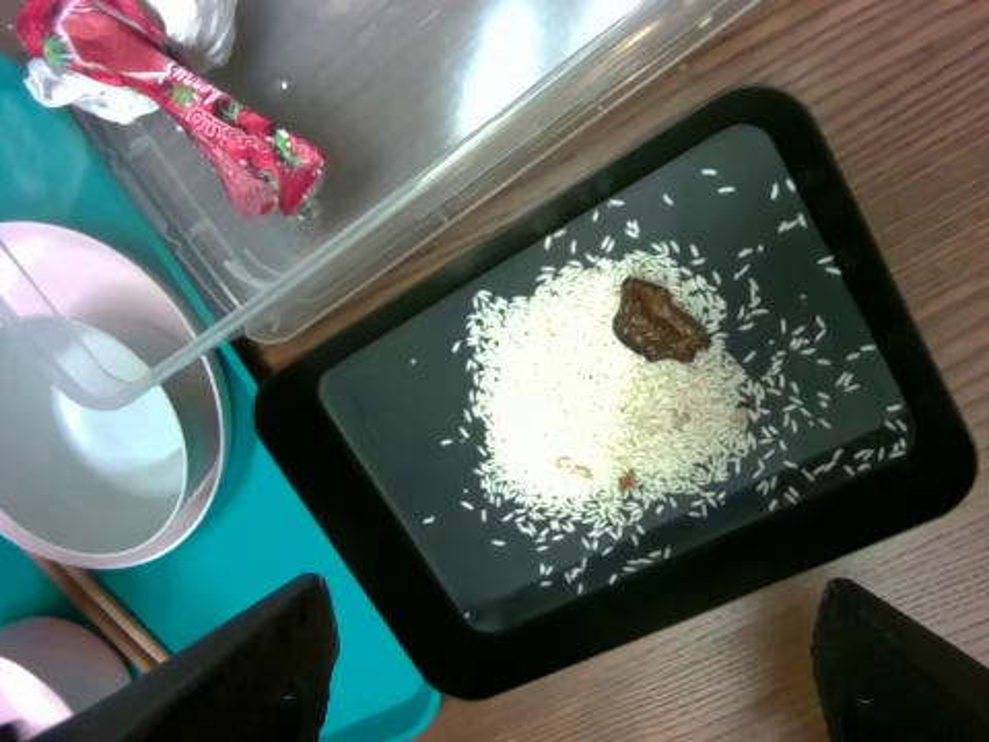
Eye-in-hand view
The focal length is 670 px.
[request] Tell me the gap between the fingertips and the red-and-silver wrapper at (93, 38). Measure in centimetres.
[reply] 30.0
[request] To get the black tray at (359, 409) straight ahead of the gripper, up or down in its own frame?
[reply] down
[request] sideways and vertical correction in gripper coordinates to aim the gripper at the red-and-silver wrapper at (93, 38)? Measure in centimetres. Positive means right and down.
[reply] (-18.9, -8.1)
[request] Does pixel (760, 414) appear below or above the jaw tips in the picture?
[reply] above
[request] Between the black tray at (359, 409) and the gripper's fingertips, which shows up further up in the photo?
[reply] the black tray at (359, 409)
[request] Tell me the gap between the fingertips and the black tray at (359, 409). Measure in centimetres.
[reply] 26.9
